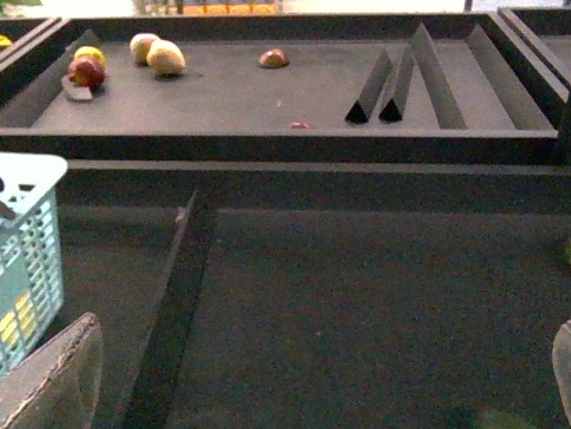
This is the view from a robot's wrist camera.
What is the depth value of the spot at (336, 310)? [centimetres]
67
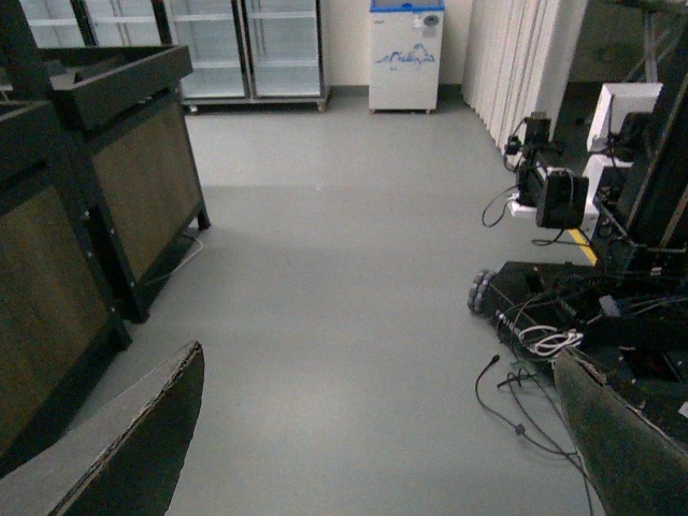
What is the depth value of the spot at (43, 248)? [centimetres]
100
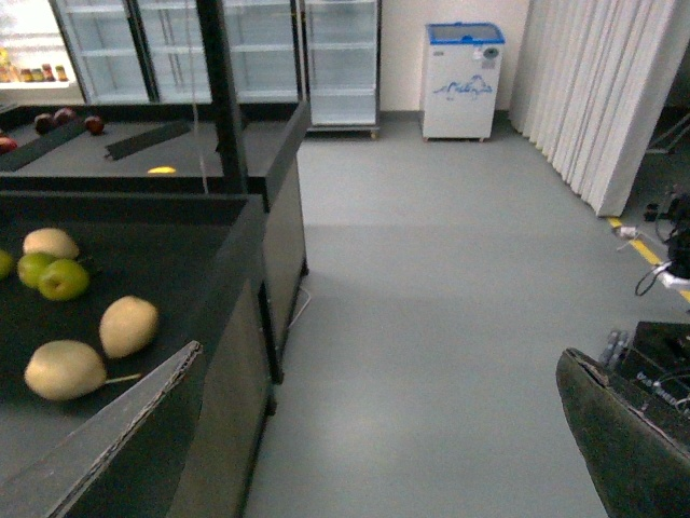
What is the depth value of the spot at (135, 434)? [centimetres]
7
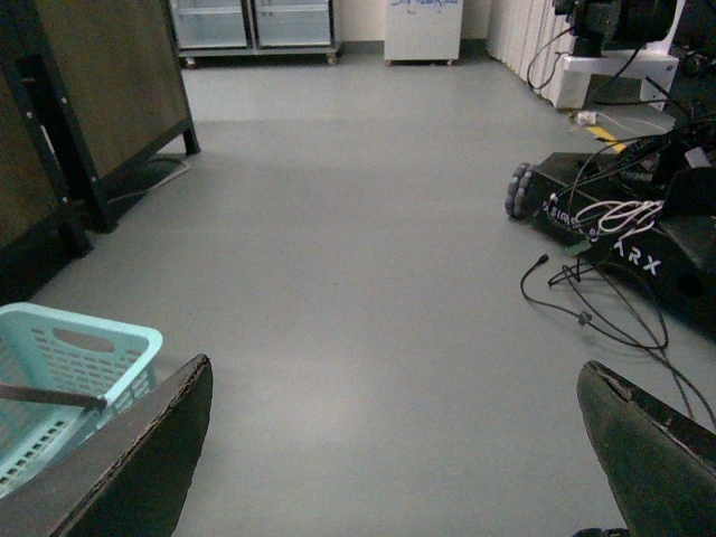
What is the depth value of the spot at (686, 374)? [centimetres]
74
